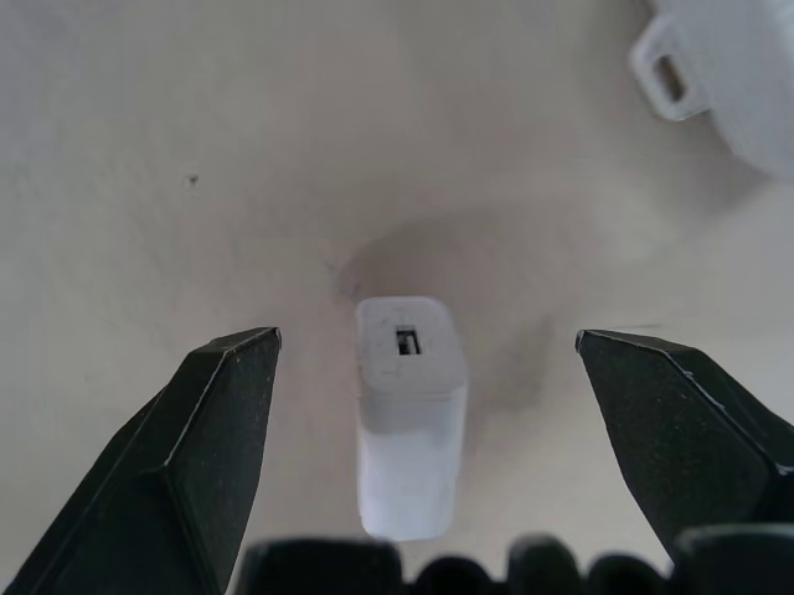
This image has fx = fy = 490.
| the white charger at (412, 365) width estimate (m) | 0.020 |
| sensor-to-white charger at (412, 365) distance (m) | 0.095 |
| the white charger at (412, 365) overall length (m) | 0.052 |
